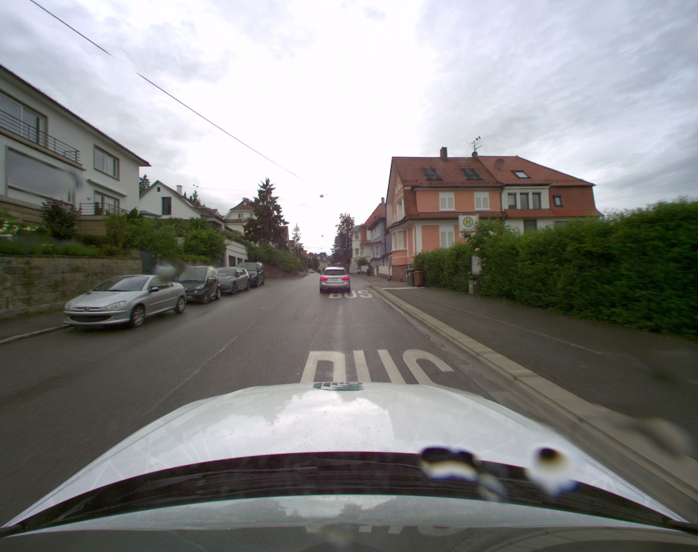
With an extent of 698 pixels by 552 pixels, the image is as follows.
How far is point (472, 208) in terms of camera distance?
94.4ft

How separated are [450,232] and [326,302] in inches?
751

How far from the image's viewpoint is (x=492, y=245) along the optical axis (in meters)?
11.1

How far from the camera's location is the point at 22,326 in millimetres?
7433

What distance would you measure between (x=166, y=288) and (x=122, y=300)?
6.15ft

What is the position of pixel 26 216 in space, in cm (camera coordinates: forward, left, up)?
(1384, 1558, 282)

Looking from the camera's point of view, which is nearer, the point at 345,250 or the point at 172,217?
the point at 172,217

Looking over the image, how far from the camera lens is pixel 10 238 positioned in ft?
29.4

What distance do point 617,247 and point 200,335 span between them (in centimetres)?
897

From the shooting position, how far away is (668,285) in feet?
18.6

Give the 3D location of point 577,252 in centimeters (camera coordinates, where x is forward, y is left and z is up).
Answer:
(735, -529, 55)

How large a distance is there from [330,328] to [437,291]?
28.2 feet

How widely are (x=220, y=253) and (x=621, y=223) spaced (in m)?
25.5

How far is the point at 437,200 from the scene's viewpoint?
28431 millimetres

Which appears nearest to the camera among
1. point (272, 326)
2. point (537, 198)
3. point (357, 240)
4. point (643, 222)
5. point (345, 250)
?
point (643, 222)

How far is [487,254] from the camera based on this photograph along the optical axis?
11.4 meters

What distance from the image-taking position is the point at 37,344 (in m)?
6.11

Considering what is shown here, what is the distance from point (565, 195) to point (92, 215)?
1546 inches

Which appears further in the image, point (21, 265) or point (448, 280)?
point (448, 280)

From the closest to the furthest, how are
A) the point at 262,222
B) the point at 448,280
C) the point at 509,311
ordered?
the point at 509,311 < the point at 448,280 < the point at 262,222

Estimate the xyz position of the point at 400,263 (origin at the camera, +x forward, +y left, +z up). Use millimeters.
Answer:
(31268, -5192, 1302)

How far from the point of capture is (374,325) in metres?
7.78

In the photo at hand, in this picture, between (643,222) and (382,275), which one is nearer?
(643,222)
